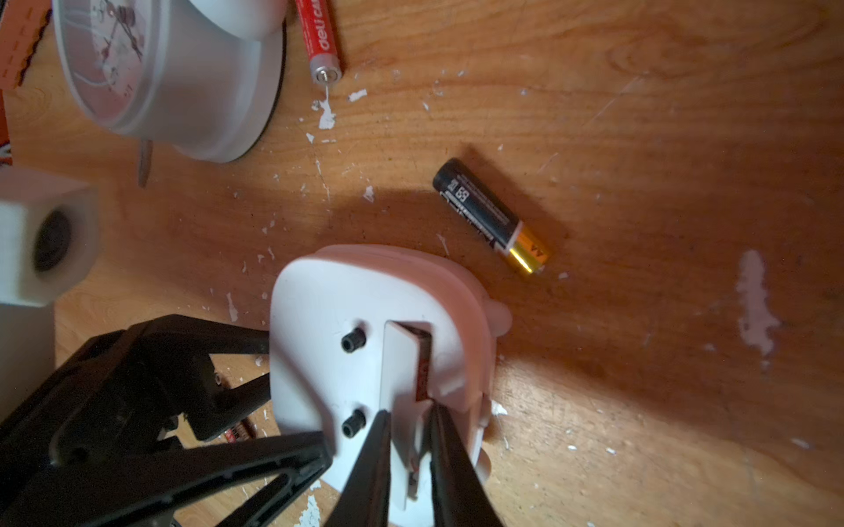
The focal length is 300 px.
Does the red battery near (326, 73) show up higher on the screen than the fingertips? yes
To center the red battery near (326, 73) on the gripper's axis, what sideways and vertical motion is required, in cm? left by 4 centimetres, up by 10 centimetres
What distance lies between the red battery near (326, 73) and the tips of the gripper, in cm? approximately 14 centimetres
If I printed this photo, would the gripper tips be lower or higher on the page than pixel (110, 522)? higher
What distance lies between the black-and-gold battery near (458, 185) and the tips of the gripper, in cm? approximately 8 centimetres
